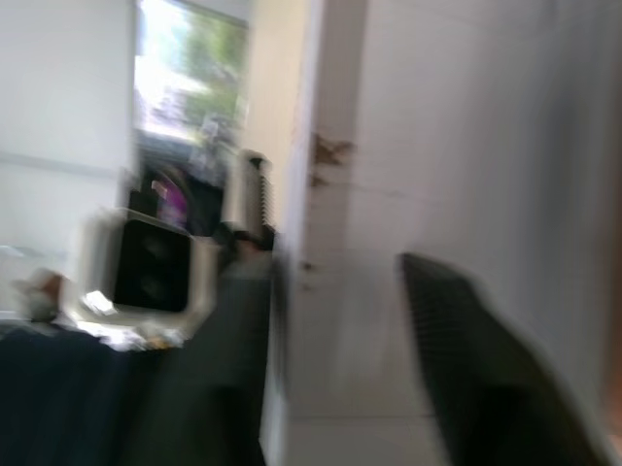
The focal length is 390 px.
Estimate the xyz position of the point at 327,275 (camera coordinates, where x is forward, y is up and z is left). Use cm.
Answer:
(9.2, -1.0, -0.5)

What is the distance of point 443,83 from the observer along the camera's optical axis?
104mm

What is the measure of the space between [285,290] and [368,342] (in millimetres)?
25

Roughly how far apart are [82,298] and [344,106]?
120 mm

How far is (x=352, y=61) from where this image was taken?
9.7 cm

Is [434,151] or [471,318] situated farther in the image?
[434,151]

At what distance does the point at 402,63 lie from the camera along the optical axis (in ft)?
0.33

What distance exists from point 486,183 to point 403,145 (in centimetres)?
2.8

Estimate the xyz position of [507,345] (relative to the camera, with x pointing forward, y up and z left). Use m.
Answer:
(0.066, -0.019, -0.035)

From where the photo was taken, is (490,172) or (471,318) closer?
(471,318)

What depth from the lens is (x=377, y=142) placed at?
98 mm

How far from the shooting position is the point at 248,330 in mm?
69

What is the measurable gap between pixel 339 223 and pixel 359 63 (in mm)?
42

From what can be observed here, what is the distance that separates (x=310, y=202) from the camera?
3.66 inches

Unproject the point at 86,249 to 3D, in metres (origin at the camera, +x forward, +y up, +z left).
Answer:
(0.149, -0.006, 0.086)

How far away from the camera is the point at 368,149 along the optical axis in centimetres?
9.7

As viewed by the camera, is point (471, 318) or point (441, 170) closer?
point (471, 318)

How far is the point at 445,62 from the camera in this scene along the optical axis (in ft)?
0.34

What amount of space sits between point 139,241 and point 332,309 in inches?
4.18

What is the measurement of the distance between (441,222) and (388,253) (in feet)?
0.06

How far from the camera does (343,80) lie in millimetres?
96
